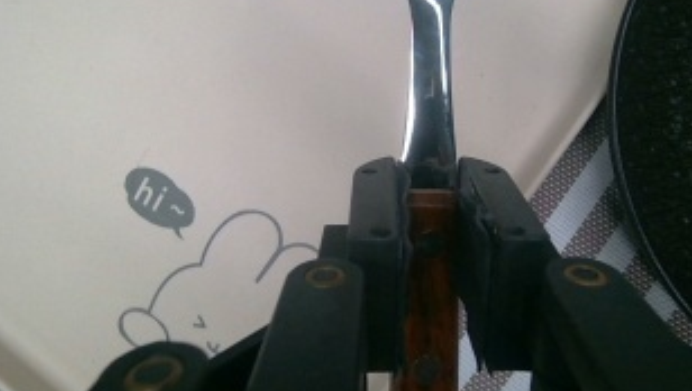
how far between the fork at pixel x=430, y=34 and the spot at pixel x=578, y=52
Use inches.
Around 4.7 inches
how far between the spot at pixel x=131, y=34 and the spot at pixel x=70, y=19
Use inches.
Around 1.1 inches
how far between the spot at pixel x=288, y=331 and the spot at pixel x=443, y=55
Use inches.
Around 2.3 inches
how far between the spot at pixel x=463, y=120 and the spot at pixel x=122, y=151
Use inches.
Around 5.4 inches
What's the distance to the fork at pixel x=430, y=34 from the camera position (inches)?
Around 3.5 inches
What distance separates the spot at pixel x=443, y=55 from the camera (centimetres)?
Around 8.9 centimetres
